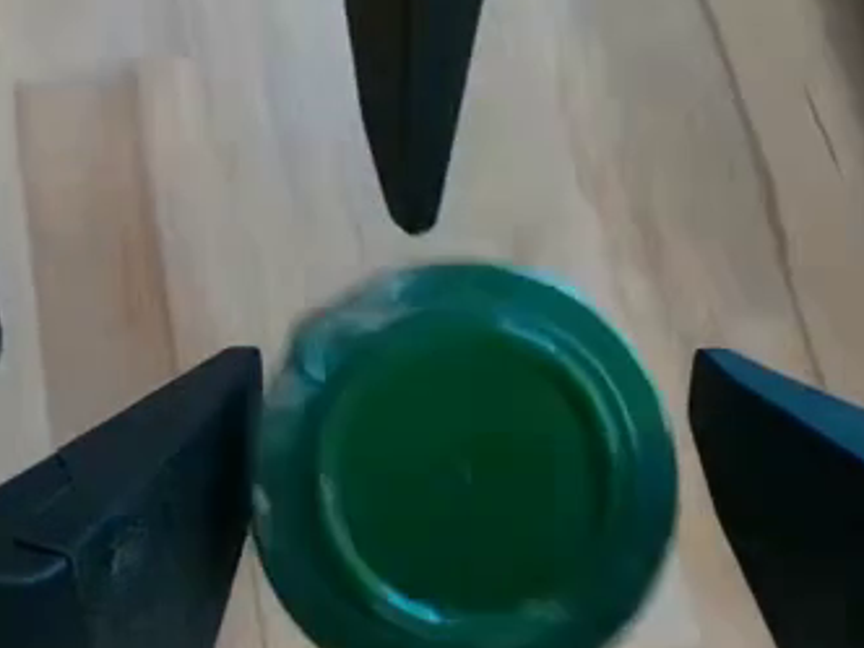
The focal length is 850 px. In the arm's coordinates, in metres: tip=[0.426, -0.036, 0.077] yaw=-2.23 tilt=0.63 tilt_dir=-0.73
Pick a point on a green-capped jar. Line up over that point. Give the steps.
Green-capped jar: pixel (464, 474)
Spot straight below the gripper: (485, 379)
Offset right in the image: about -0.006 m
Offset up in the image: about -0.012 m
Image right, in the arm's axes = (cos(yaw), sin(yaw)) = (cos(-2.23), sin(-2.23)) = (-0.612, -0.790)
Image up, in the arm's axes = (-sin(yaw), cos(yaw)) = (0.790, -0.612)
Move = offset right * image right + offset up * image up = -0.006 * (-0.612, -0.790) + (-0.012) * (0.790, -0.612) = (-0.006, 0.012) m
Goal = tip + move = (0.426, -0.036) + (-0.006, 0.012) = (0.420, -0.024) m
Distance to move = sqrt((-0.006)^2 + 0.012^2) = 0.013 m
Lined up before the move (within 0.02 m)? 0.013 < 0.02, so yes
